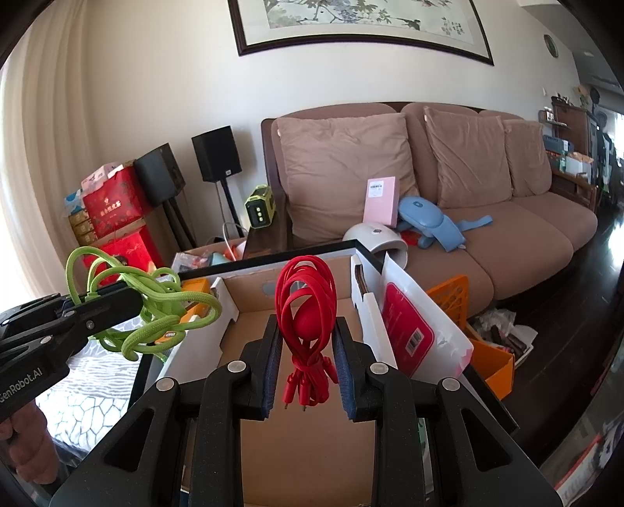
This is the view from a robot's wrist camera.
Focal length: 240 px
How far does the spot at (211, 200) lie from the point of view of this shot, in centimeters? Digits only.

114.3

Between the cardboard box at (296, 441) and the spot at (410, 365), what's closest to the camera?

cardboard box at (296, 441)

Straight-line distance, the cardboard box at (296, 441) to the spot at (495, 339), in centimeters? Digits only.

85.7

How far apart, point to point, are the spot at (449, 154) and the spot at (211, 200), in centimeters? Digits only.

118.1

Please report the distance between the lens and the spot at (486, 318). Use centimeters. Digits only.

68.7

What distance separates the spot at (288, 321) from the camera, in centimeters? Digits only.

10.3

